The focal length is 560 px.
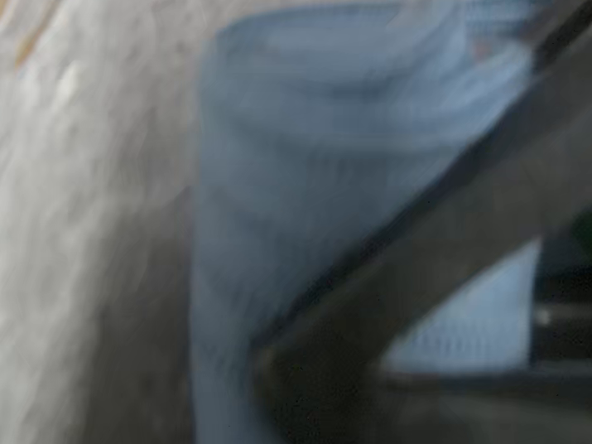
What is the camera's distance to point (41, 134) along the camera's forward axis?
8.0 centimetres

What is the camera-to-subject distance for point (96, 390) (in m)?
0.09

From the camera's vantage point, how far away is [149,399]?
0.316ft

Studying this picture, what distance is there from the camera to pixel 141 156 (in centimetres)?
8.7

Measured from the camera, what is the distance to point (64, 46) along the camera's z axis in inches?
3.10

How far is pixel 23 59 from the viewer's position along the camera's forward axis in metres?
0.08

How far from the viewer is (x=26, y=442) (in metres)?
0.09

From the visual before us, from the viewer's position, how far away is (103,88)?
8.2cm

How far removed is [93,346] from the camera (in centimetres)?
9.0
